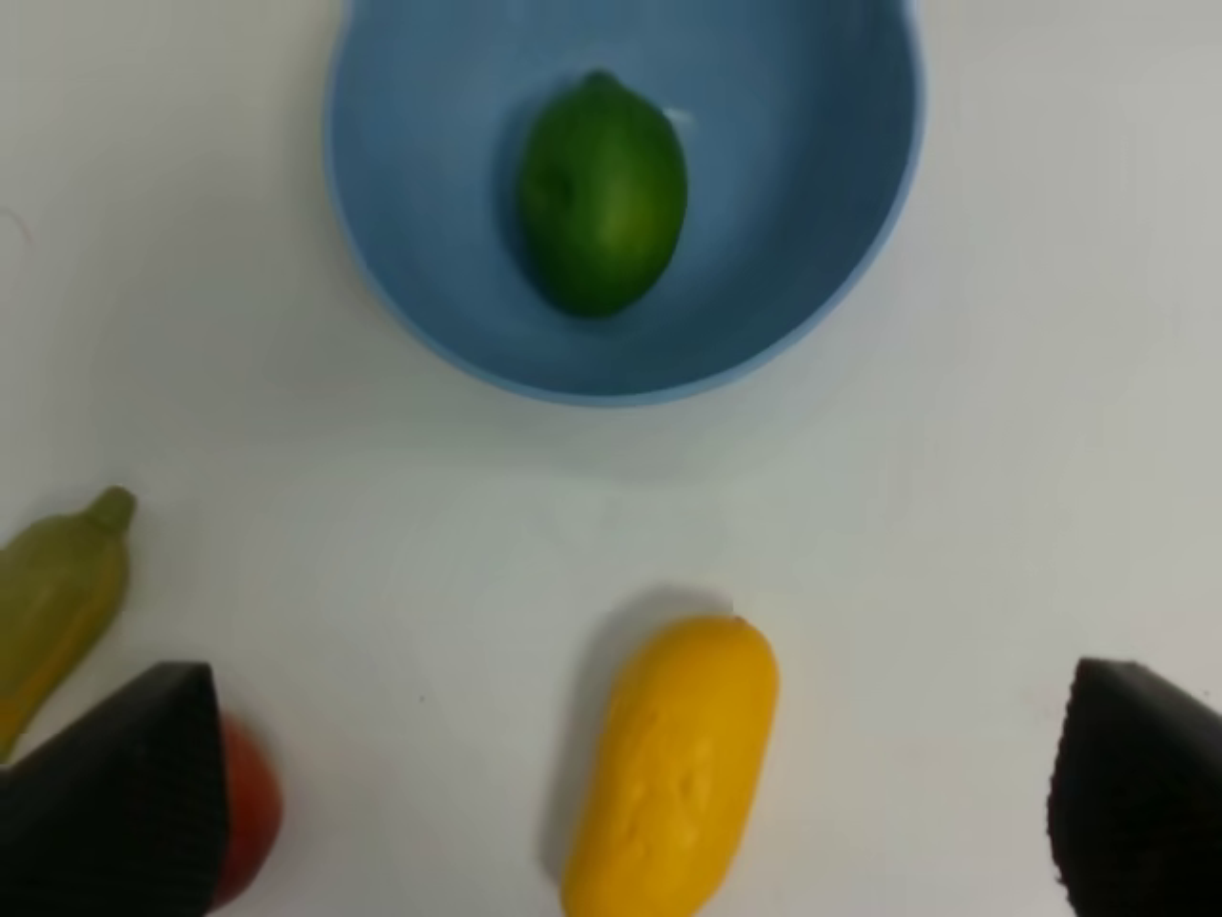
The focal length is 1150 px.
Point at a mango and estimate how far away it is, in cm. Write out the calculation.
Location: (674, 765)
Opposite edges: (596, 751), (754, 795)
Apparent span = sqrt((754 - 596)**2 + (795 - 751)**2) = 164 px
Real span ~ 5.4 cm
Distance from the camera = focal length * real span / apparent span = 1150 * 5.4 / 164 = 37.9 cm
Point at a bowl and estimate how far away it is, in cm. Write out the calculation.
Location: (841, 249)
Opposite edges: (335, 202), (904, 202)
Apparent span = 904 - 335 = 569 px
Real span ~ 17.5 cm
Distance from the camera = focal length * real span / apparent span = 1150 * 17.5 / 569 = 35.4 cm
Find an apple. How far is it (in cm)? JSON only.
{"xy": [249, 812], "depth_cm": 39.6}
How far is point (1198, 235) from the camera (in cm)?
42.6
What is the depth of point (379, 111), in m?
0.392
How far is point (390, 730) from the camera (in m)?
0.429
